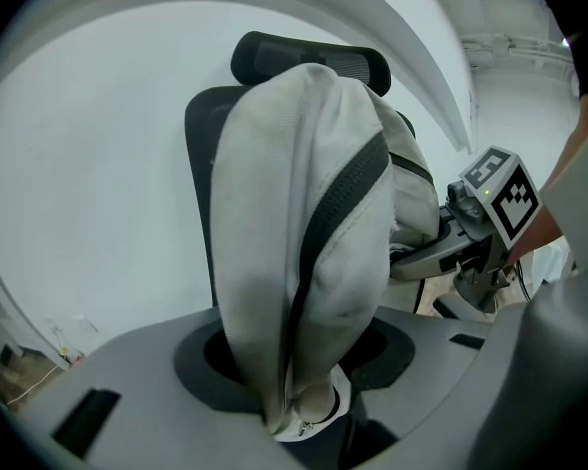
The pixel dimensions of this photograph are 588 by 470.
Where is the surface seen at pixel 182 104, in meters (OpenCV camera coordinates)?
(-0.243, -0.281, 0.215)

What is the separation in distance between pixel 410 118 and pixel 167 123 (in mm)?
845

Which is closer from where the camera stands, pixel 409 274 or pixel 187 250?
pixel 409 274

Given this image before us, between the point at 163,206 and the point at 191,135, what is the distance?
0.508ft

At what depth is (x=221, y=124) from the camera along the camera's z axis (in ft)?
0.78

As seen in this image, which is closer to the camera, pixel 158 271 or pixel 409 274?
pixel 409 274

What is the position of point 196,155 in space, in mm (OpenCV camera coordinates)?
(-189, -152, 239)

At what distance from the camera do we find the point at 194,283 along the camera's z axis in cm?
27.8

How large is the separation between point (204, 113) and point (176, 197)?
180 millimetres

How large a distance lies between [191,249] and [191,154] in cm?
18.8

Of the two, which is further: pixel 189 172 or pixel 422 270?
pixel 189 172

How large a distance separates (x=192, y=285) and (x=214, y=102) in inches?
15.13

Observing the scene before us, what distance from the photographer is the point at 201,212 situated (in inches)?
10.40

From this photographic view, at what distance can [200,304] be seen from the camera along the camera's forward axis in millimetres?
285

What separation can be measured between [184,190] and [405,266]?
38.3 centimetres

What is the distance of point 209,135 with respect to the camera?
0.779ft

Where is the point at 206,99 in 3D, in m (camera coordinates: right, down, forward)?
(-0.178, -0.273, 0.213)

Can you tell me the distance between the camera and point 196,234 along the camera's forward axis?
27.0 cm

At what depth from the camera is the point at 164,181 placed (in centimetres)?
24.5

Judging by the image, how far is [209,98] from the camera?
214 millimetres

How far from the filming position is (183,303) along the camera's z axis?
0.904ft
